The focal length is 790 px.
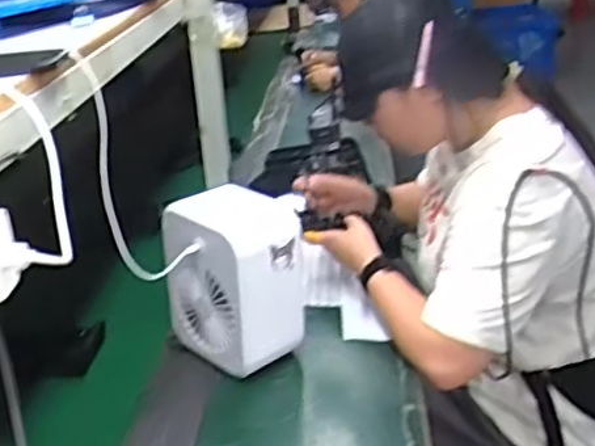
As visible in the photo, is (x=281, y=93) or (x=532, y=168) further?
(x=281, y=93)

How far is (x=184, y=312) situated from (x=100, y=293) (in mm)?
151

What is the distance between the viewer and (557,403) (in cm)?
125.8

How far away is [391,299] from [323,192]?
11.82 inches

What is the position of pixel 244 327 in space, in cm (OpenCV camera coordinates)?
(-6.7, 13.0, 100.3)

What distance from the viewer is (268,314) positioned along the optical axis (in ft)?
3.34

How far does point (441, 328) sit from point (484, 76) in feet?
1.16

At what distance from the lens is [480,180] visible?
1.09 m

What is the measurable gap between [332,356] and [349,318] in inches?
4.19

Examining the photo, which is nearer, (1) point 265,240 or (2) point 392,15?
(1) point 265,240

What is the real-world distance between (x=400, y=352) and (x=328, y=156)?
0.89 meters

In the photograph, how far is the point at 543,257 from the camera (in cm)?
107.8

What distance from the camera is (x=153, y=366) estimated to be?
105.3cm

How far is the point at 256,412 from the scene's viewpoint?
0.99 meters

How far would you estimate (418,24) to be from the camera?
1106 mm

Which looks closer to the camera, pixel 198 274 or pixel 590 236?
pixel 198 274

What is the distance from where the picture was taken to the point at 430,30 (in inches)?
43.58

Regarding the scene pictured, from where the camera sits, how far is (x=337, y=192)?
136.8 cm

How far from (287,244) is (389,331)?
217mm

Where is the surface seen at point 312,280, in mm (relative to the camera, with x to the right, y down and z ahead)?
(22, 88, 1260)

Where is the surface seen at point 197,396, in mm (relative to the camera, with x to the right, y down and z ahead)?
(-128, 220, 1019)

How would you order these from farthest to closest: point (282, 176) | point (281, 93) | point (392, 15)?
point (281, 93) > point (282, 176) > point (392, 15)

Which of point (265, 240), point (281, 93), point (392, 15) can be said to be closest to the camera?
point (265, 240)
